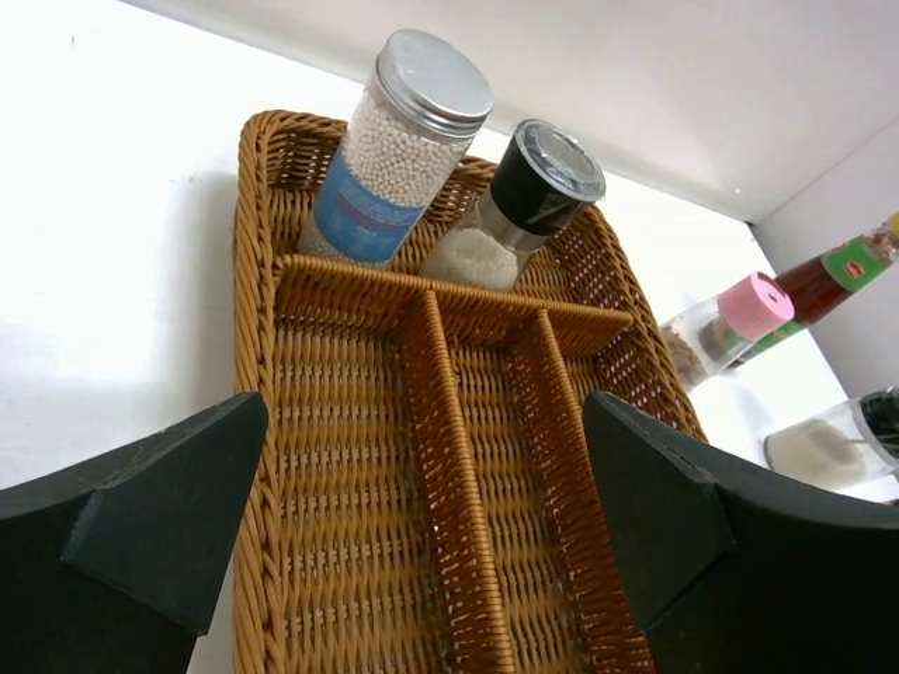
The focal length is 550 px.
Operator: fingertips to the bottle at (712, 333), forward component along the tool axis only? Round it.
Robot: 21 cm or so.
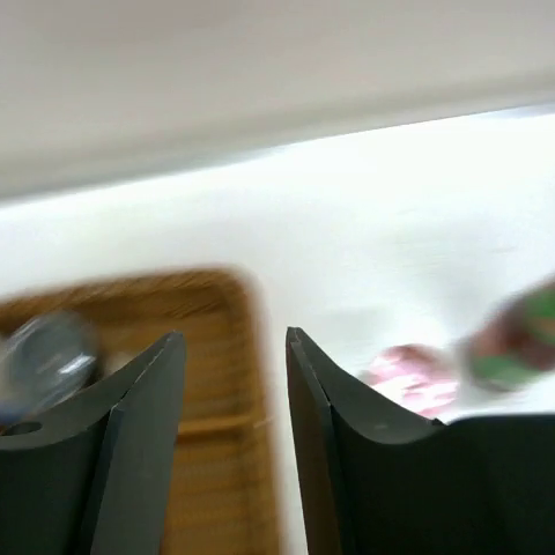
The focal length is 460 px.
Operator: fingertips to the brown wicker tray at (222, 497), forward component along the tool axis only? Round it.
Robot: 2 cm or so.
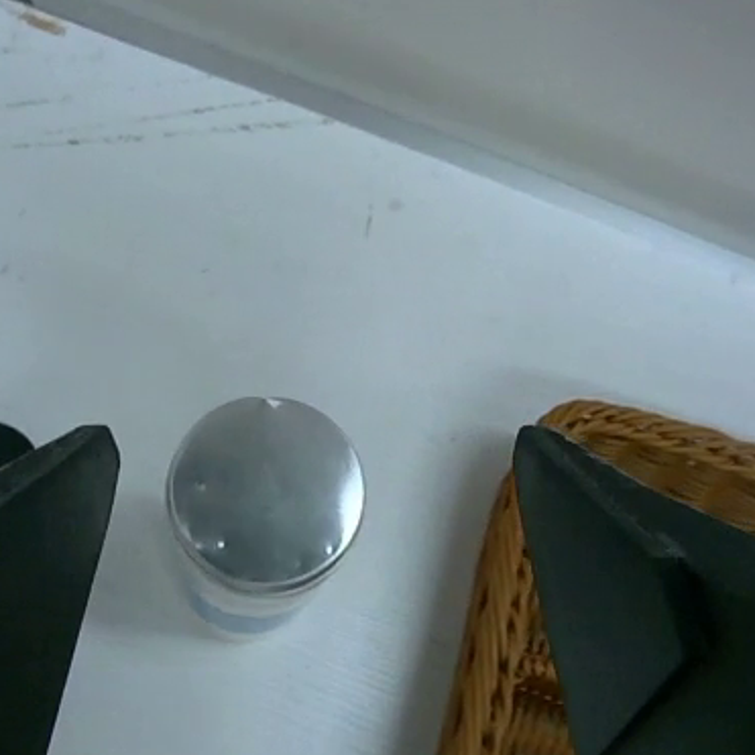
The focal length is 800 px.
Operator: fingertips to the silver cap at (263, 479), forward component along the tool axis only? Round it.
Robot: 4 cm or so.
